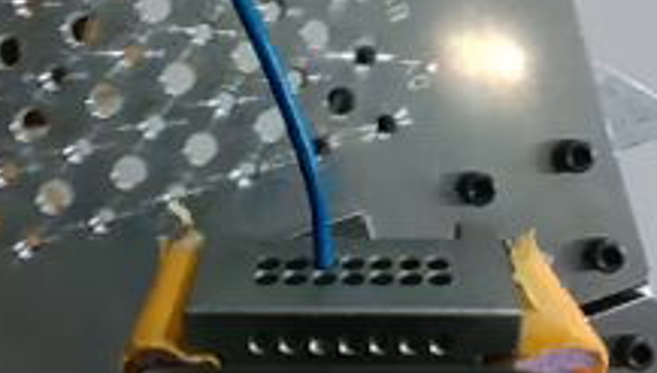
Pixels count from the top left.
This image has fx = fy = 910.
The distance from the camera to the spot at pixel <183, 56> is 24.3 cm.
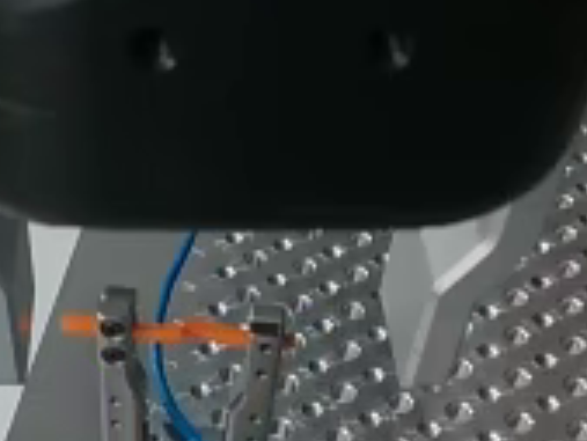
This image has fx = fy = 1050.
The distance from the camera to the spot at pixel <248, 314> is 40.0 cm.
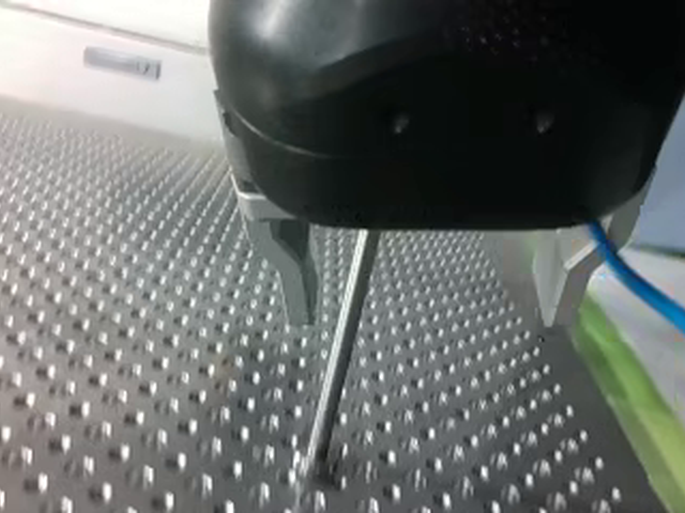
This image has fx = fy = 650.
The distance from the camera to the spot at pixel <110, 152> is 56.1 cm.
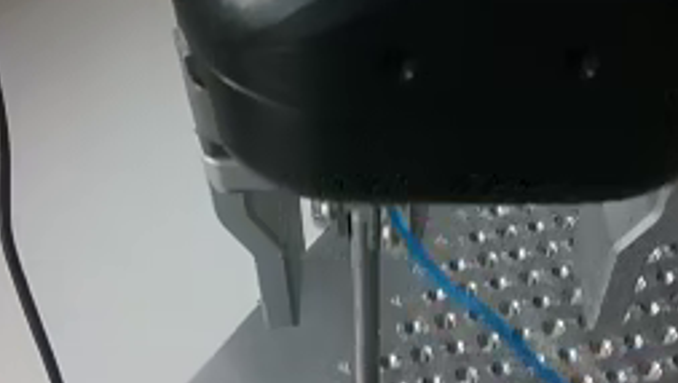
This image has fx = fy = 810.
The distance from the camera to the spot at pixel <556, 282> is 34.3 cm.
